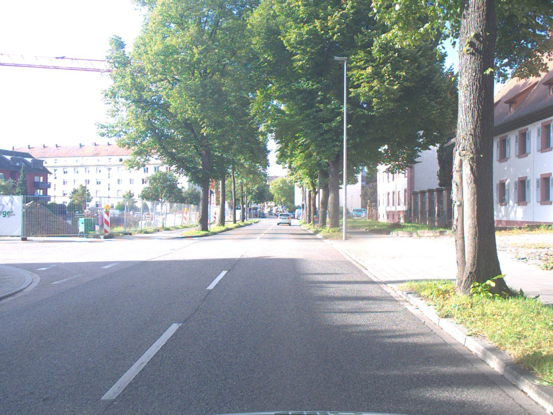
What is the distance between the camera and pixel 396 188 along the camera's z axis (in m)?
75.1

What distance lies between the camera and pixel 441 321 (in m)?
7.35

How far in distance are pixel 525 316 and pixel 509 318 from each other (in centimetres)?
27

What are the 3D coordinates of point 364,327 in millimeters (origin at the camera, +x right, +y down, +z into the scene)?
(1113, 1452, 7052)

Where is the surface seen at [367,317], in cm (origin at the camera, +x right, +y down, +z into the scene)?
(126, 145, 766)

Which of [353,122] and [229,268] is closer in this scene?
[229,268]

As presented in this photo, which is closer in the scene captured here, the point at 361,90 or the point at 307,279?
the point at 307,279

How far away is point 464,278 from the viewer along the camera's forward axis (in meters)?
8.07

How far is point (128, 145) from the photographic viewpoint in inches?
1420

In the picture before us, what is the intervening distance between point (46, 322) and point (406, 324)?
486cm

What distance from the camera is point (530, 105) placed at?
115 feet

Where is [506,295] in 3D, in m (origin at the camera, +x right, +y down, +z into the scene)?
(3.17, 1.15, 7.61)

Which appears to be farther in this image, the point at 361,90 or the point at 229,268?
the point at 361,90

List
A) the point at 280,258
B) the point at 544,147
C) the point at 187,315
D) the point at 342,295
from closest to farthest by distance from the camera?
1. the point at 187,315
2. the point at 342,295
3. the point at 280,258
4. the point at 544,147

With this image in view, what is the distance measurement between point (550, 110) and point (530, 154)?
12.3 ft

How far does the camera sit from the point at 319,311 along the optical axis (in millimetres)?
8140

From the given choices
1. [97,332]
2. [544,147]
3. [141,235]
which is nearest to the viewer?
[97,332]

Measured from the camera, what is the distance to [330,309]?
834 cm

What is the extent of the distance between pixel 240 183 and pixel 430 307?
6570 cm

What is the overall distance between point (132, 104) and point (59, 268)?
2042 centimetres

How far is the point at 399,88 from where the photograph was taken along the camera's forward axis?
2694 centimetres

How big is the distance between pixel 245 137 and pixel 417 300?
37.5 metres

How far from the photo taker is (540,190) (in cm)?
3295
